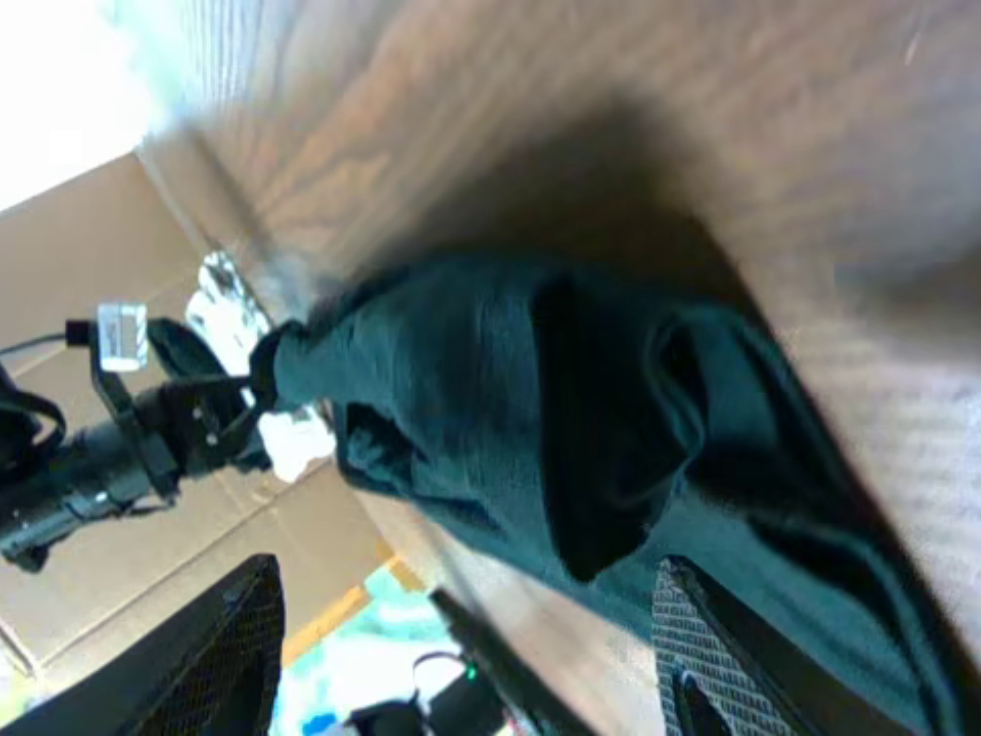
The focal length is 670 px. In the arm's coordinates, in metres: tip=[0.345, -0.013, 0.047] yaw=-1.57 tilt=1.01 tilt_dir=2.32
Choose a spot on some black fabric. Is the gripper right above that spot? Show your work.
Black fabric: at (567, 405)
Going straight down, the gripper lands at: (729, 377)
Offset right in the image ≈ -0.013 m
Offset up in the image ≈ 0.004 m
Image right, in the arm's axes = (cos(yaw), sin(yaw)) = (cos(-1.57), sin(-1.57)) = (0.001, -1.000)
Image up, in the arm's axes = (-sin(yaw), cos(yaw)) = (1.000, 0.001)
Move = offset right * image right + offset up * image up = -0.013 * (0.001, -1.000) + 0.004 * (1.000, 0.001) = (0.004, 0.013) m
Goal = tip + move = (0.345, -0.013) + (0.004, 0.013) = (0.349, 0.000) m
Distance to move = sqrt(0.004^2 + 0.013^2) = 0.014 m
Lined up (within 0.02 m)? 0.014 < 0.02, so yes
